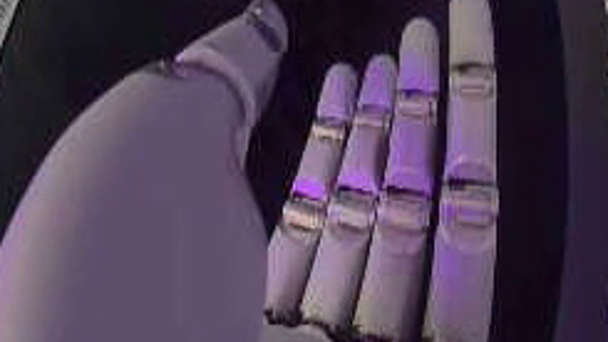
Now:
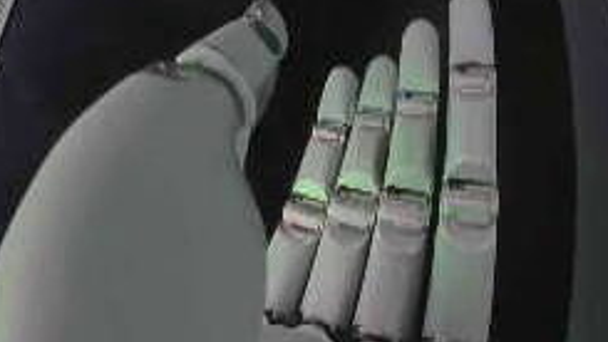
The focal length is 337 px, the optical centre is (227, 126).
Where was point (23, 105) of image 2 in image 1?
[31, 92]
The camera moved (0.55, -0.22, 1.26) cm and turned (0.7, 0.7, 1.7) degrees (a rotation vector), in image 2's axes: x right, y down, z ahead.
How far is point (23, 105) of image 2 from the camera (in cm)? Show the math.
In image 1: (31, 92)
Lens distortion: too large to triangulate
Estimated depth: about 105.1 cm
